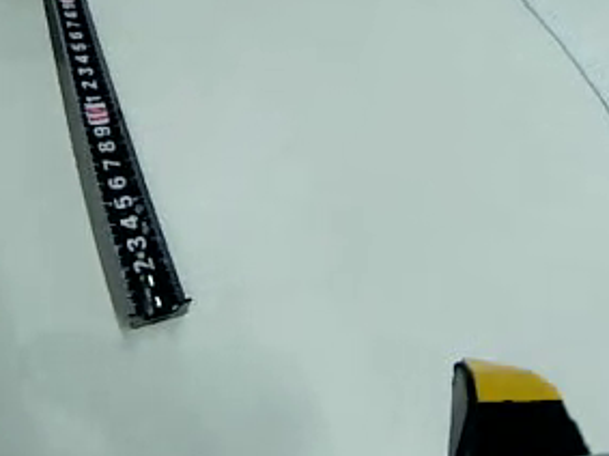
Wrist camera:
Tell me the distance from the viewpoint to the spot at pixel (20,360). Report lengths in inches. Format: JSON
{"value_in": 6.2}

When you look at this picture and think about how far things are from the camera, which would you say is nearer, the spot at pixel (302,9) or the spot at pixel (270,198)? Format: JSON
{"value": "spot at pixel (270,198)"}

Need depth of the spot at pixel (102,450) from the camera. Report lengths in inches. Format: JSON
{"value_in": 6.1}

